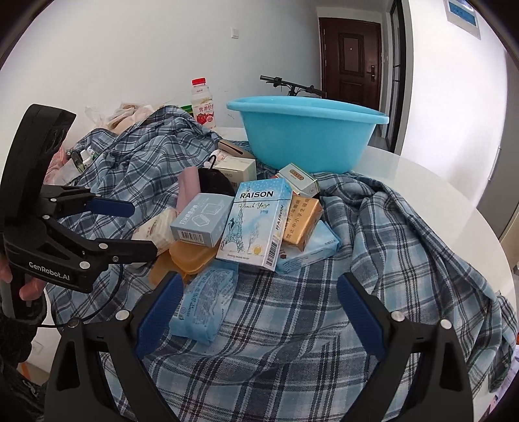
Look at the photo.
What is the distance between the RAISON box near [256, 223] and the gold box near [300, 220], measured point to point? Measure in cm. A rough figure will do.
4 centimetres
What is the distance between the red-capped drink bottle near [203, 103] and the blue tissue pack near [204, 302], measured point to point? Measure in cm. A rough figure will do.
53 centimetres
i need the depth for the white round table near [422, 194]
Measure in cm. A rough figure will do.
29 centimetres
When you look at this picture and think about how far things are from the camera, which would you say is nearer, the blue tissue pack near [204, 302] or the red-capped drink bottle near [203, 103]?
The blue tissue pack
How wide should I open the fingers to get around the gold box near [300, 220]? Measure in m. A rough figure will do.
0.03 metres
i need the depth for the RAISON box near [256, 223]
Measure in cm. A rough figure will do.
18 centimetres
